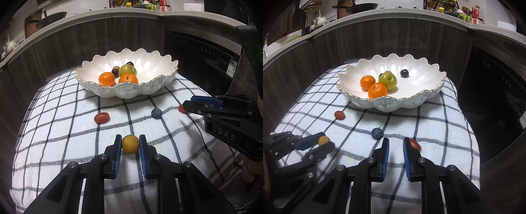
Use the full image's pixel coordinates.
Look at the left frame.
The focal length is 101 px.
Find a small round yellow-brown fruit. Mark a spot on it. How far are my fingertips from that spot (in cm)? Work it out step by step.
Where the fingertips would meet: pixel (129, 138), depth ≈ 13.1 cm
Small round yellow-brown fruit: pixel (130, 144), depth ≈ 10.5 cm
Ahead = object depth − fingertip depth = 10.5 − 13.1 = -2.6 cm
Right of the fingertips ≈ 0.0 cm
Down from the fingertips ≈ 0.0 cm
Straight-line distance = √(ahead² + right² + down²) = √((-2.6)² + 0.0² + 0.0²) = 2.6 cm
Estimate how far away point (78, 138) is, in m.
0.162
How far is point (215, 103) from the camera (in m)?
0.110
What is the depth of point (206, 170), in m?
0.102
